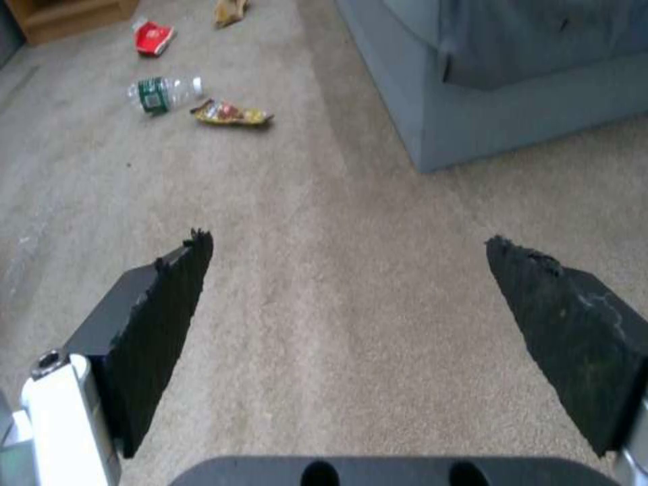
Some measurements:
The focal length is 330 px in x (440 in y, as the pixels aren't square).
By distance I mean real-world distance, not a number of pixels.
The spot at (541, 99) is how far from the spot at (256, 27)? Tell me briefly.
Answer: It comes to 34.5in.
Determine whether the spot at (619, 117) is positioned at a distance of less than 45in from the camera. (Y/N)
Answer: Y.
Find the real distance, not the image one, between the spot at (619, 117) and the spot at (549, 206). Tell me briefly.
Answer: I'd say 8.3in.
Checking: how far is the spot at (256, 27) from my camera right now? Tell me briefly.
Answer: About 42.0in from the camera.
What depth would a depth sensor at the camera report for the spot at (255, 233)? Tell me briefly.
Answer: Roughly 21.3in.
